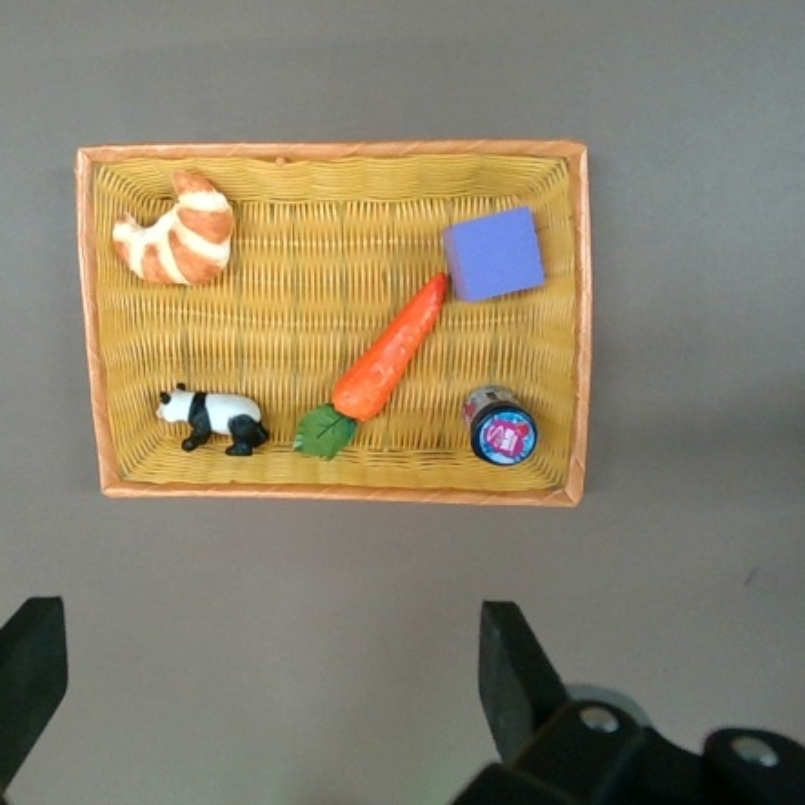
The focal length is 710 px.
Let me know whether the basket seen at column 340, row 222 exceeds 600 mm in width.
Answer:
no
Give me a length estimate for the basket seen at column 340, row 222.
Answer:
around 401 mm
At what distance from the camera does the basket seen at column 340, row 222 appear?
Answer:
606 mm, roughly.
